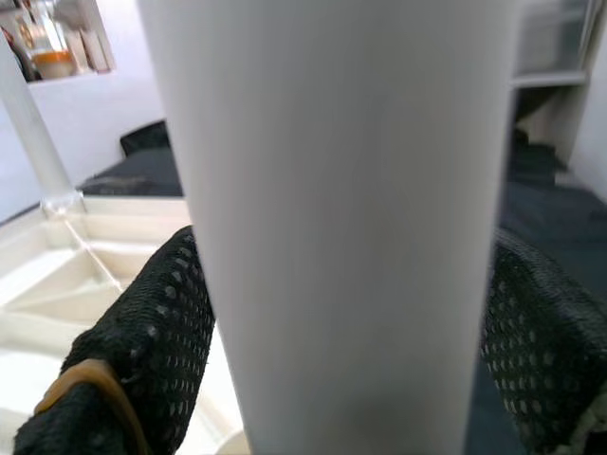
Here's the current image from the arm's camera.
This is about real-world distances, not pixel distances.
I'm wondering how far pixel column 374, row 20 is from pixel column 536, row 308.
5.1 centimetres
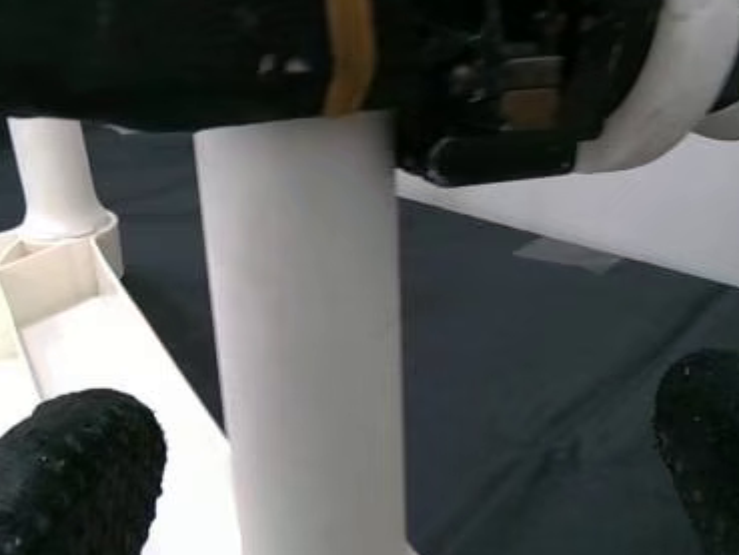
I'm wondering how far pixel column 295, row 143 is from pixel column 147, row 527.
6.7 centimetres
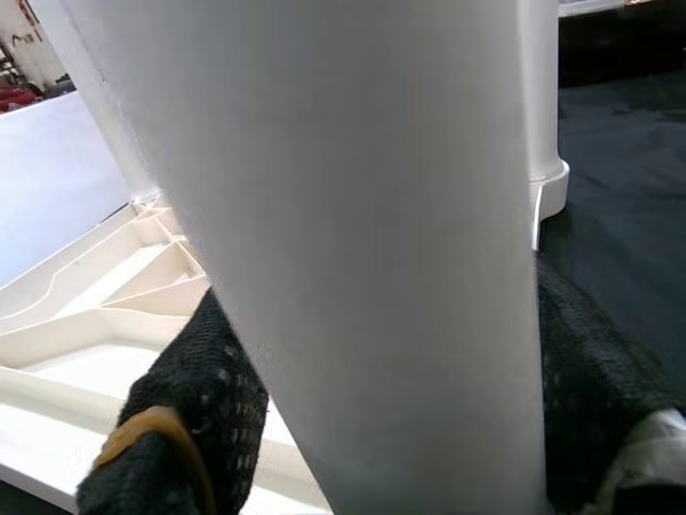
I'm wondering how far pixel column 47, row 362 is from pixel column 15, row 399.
3.1 centimetres
